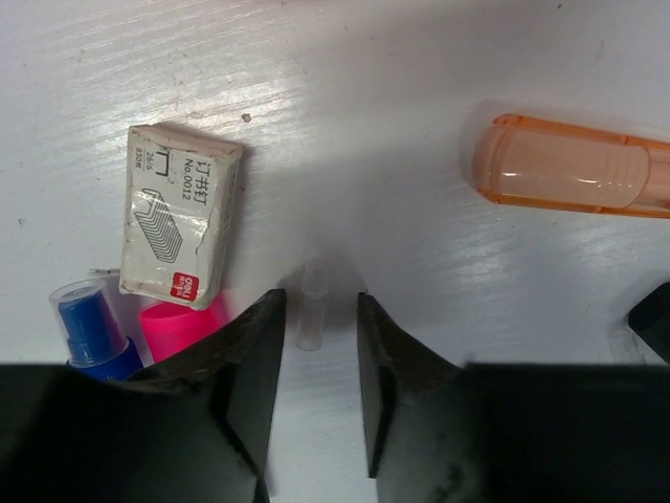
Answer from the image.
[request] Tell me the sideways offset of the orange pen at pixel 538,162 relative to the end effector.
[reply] 7 centimeters right
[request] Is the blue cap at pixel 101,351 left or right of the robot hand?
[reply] left
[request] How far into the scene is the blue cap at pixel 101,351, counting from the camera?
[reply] ~13 centimeters
